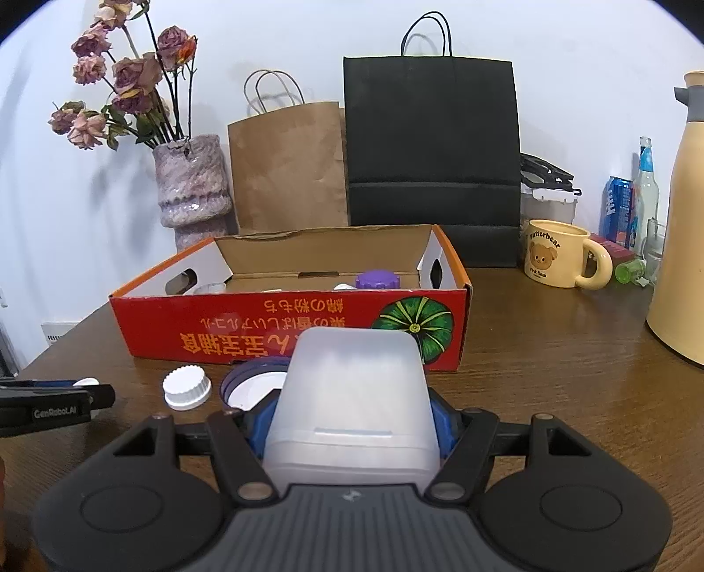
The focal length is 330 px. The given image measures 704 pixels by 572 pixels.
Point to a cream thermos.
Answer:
(682, 229)

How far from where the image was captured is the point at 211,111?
0.492 metres

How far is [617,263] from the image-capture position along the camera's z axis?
1.309 feet

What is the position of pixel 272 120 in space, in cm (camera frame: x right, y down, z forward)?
(-13.3, -32.3, 45.5)

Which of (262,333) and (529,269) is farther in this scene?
(529,269)

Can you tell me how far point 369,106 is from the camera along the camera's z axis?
389 mm

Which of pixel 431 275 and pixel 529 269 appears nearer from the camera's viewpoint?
pixel 431 275

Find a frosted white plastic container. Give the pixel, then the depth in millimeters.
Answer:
(352, 396), 97 millimeters

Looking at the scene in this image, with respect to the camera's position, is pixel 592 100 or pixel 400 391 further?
pixel 592 100

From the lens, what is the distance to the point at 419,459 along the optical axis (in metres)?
0.078

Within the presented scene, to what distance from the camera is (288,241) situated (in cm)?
44.6

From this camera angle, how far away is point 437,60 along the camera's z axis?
0.346m

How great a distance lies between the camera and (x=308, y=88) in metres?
0.467

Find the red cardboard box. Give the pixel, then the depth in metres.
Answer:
[282,326], 0.242 metres

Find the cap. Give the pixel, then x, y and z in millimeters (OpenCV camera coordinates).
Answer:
(187, 388), at (-125, 53, 221)

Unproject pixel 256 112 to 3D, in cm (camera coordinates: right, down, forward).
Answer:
(-17.7, -37.5, 49.3)

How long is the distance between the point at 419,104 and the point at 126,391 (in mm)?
491

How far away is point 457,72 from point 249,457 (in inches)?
19.69

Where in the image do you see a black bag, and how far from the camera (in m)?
(431, 159), 0.410 m

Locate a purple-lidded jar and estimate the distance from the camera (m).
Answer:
(379, 280), 0.383 m

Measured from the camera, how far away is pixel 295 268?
463 millimetres

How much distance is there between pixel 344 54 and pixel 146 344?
540mm

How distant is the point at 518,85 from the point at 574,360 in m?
0.496
